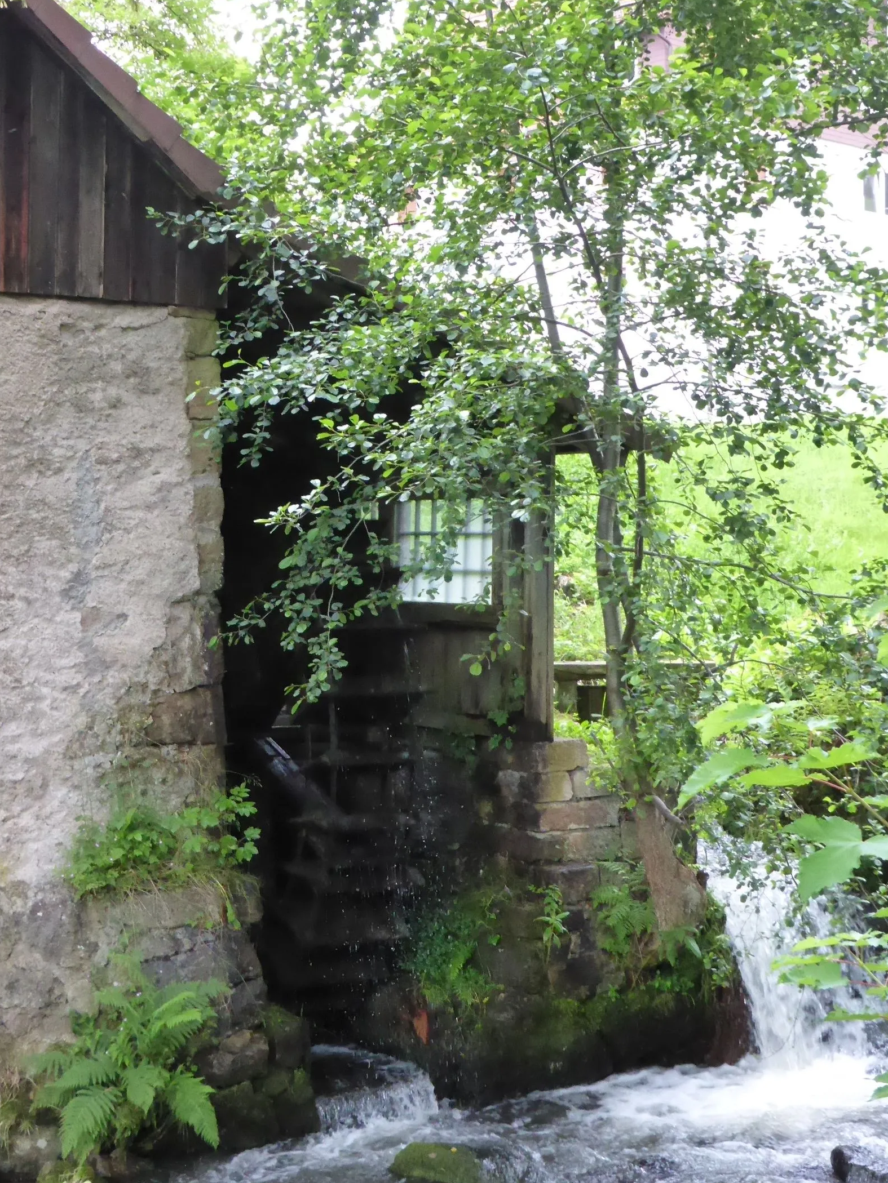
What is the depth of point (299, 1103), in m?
5.79
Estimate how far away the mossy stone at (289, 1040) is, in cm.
582.4
